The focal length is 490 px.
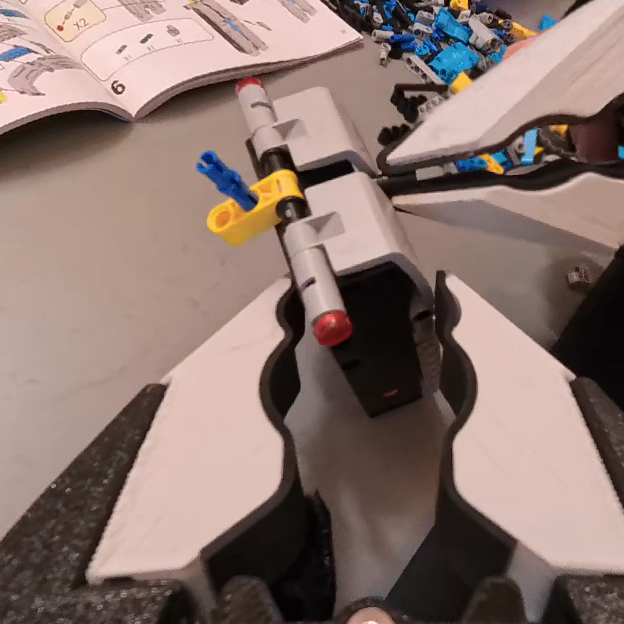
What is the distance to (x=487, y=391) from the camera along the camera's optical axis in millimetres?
86

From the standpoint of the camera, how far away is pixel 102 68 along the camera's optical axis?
255mm

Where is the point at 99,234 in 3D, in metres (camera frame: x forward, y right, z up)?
(0.217, -0.084, 0.031)

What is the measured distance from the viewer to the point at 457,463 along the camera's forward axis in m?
0.07

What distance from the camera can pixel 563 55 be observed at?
0.10m

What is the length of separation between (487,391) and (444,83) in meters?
0.31

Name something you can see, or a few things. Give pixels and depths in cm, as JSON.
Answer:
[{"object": "yellow connector", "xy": [255, 217], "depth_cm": 12.4}, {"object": "thin black pin", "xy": [409, 181], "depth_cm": 12.4}, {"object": "open instruction booklet", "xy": [16, 24], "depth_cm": 23.9}, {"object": "blue pin", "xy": [223, 178], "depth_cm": 11.5}]

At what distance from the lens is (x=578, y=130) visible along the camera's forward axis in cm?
18.6

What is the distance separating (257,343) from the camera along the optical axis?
104mm

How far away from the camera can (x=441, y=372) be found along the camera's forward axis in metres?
0.11

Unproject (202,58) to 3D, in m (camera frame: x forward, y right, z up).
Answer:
(0.270, -0.053, 0.132)

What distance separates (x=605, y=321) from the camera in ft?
0.84
